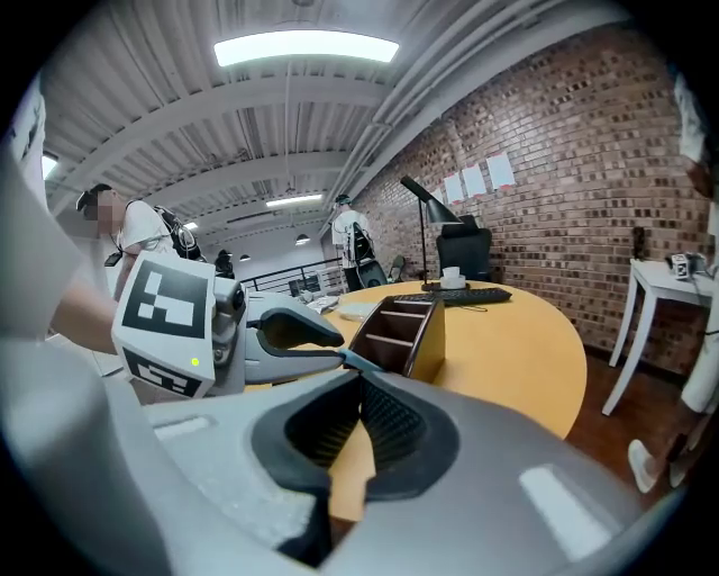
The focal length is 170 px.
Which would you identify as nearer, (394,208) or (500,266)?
(500,266)

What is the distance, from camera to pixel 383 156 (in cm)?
248.9

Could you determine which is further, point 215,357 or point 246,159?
point 246,159

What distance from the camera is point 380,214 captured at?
10.353 ft

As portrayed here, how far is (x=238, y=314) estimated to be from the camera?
0.128 m

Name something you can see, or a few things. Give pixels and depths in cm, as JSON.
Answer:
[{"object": "organizer", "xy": [428, 327], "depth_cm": 20.5}]

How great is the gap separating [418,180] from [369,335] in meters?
2.473

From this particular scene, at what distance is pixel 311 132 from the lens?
205.8cm

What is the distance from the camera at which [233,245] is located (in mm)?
4517

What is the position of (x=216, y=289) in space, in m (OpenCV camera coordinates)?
(-0.115, 0.003, 0.111)

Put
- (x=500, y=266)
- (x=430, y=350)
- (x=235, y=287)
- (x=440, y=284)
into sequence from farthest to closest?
1. (x=500, y=266)
2. (x=440, y=284)
3. (x=430, y=350)
4. (x=235, y=287)

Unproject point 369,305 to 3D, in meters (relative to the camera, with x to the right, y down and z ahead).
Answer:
(0.029, 0.072, 0.604)

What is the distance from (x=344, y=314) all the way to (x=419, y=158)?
7.780ft

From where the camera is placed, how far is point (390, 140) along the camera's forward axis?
7.177 ft

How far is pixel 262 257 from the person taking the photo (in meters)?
4.788

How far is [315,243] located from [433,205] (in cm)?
488.9

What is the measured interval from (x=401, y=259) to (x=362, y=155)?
1871 mm

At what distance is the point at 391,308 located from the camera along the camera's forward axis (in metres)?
0.301
